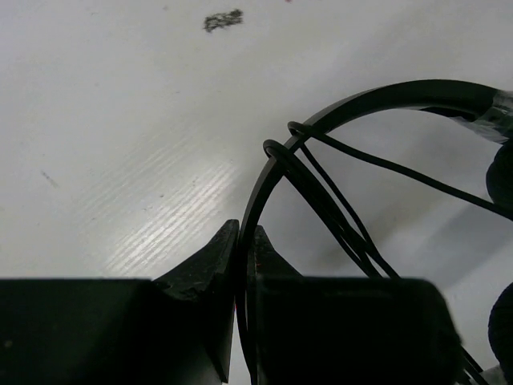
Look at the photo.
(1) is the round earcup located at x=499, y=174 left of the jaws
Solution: No.
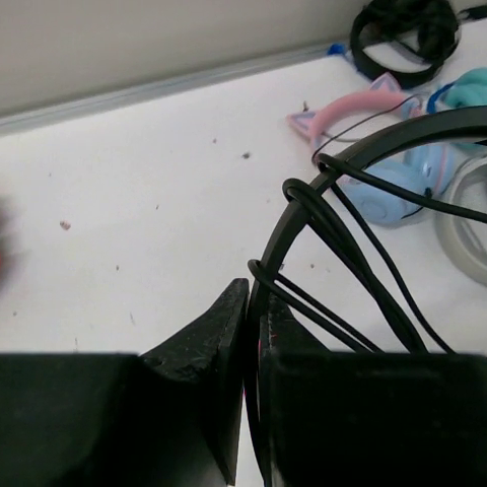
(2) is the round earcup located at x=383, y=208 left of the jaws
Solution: No.
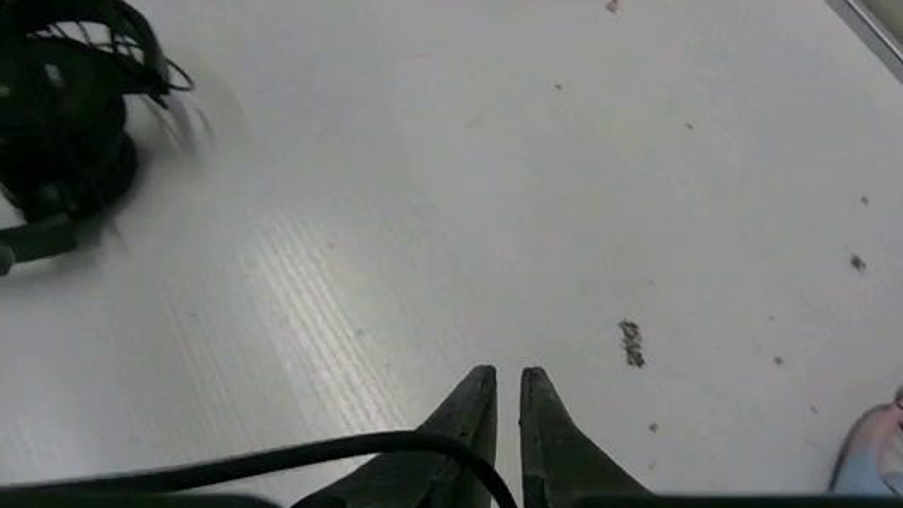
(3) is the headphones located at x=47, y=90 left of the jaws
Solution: Yes.
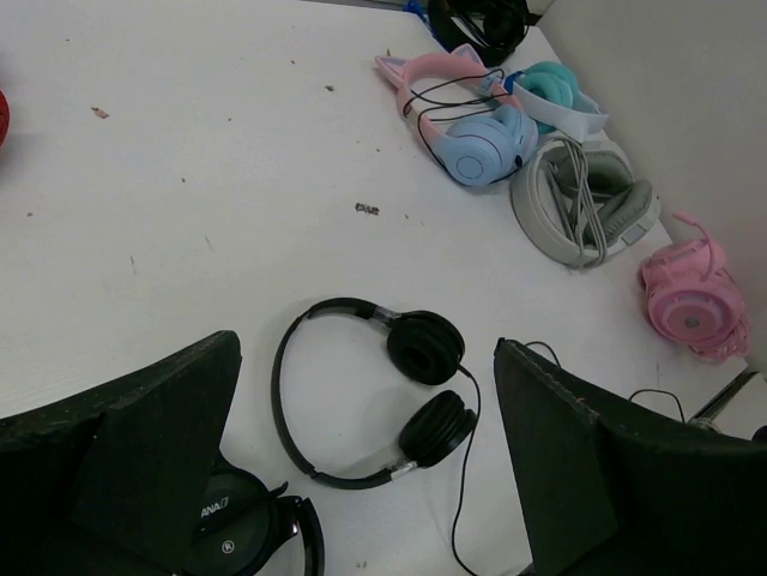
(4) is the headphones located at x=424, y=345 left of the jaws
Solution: No.
